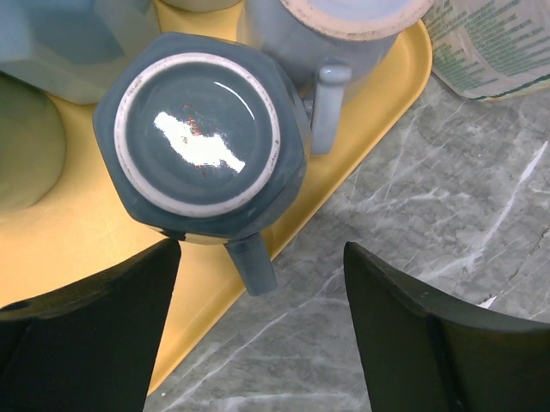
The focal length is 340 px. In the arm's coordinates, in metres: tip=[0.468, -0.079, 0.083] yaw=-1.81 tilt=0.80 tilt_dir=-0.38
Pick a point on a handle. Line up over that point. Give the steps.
Handle: at (249, 253)
Where the gripper would land: (260, 248)
Gap right in the picture ≈ -0.005 m
Gap up in the picture ≈ 0.001 m
Picture right, in the arm's axes = (cos(yaw), sin(yaw)) = (cos(-1.81), sin(-1.81)) = (-0.237, -0.972)
Picture up, in the arm's axes = (-sin(yaw), cos(yaw)) = (0.972, -0.237)
Move = gap right × picture right + gap up × picture up = -0.005 × (-0.237, -0.972) + 0.001 × (0.972, -0.237) = (0.002, 0.005) m
Goal = tip + move = (0.468, -0.079) + (0.002, 0.005) = (0.470, -0.074) m
Length of the move = √(0.002² + 0.005²) = 0.005 m
Already lined up (within 0.02 m)? 0.005 < 0.02, so yes
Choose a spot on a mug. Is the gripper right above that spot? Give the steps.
Mug: at (203, 133)
Where the gripper would land: (260, 248)
Gap right in the picture ≈ -0.022 m
Gap up in the picture ≈ 0.044 m
Picture right, in the arm's axes = (cos(yaw), sin(yaw)) = (cos(-1.81), sin(-1.81)) = (-0.237, -0.972)
Picture up, in the arm's axes = (-sin(yaw), cos(yaw)) = (0.972, -0.237)
Move = gap right × picture right + gap up × picture up = -0.022 × (-0.237, -0.972) + 0.044 × (0.972, -0.237) = (0.048, 0.011) m
Goal = tip + move = (0.468, -0.079) + (0.048, 0.011) = (0.516, -0.068) m
Length of the move = √(0.048² + 0.011²) = 0.049 m
Lined up (within 0.02 m)? 0.049 ≥ 0.02, so no
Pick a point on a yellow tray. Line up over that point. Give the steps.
Yellow tray: at (77, 232)
Where the gripper would land: (260, 248)
Gap right in the picture ≈ -0.105 m
Gap up in the picture ≈ -0.003 m
Picture right, in the arm's axes = (cos(yaw), sin(yaw)) = (cos(-1.81), sin(-1.81)) = (-0.237, -0.972)
Picture up, in the arm's axes = (-sin(yaw), cos(yaw)) = (0.972, -0.237)
Move = gap right × picture right + gap up × picture up = -0.105 × (-0.237, -0.972) + (-0.003) × (0.972, -0.237) = (0.022, 0.103) m
Goal = tip + move = (0.468, -0.079) + (0.022, 0.103) = (0.490, 0.024) m
Length of the move = √(0.022² + 0.103²) = 0.105 m
Already lined up (within 0.02 m)? 0.105 ≥ 0.02, so no
